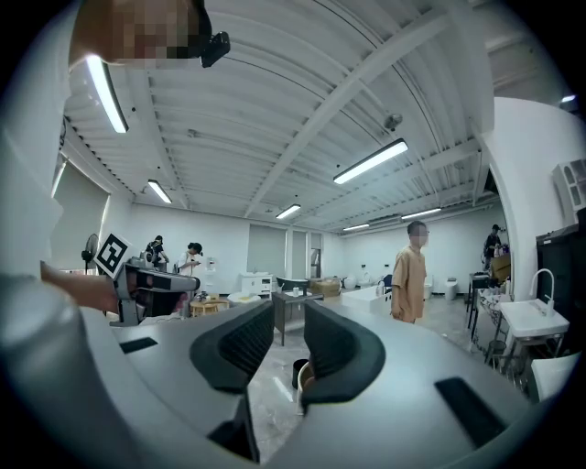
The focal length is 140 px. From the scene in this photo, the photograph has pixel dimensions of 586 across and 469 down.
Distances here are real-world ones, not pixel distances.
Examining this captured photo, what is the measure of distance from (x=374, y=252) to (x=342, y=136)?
5150 mm

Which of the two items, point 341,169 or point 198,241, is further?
point 198,241

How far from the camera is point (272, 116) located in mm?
1345

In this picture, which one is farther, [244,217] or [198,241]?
[244,217]

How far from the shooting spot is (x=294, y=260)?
17.920ft

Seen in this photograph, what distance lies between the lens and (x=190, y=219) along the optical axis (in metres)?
3.916

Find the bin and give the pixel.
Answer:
(296, 376)

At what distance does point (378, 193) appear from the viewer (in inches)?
120.99

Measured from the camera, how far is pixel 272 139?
1712 mm

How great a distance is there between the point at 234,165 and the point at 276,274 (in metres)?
4.029

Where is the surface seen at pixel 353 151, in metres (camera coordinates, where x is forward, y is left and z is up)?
(1.827, -0.968, 1.225)

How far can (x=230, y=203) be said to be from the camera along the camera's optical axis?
12.997ft

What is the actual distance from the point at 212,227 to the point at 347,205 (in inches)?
171.92

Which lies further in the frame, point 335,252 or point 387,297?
point 335,252

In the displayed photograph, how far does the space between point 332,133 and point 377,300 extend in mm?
3011

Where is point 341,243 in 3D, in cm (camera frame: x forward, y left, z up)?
(662.1, -256.8, -57.5)

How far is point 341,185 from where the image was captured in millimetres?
2852

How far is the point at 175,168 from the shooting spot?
2.070 metres
